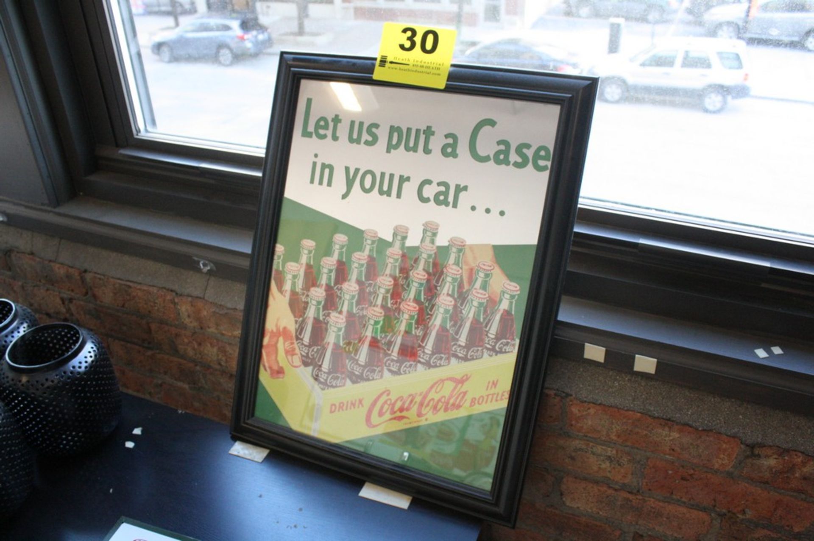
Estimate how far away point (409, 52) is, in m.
0.843
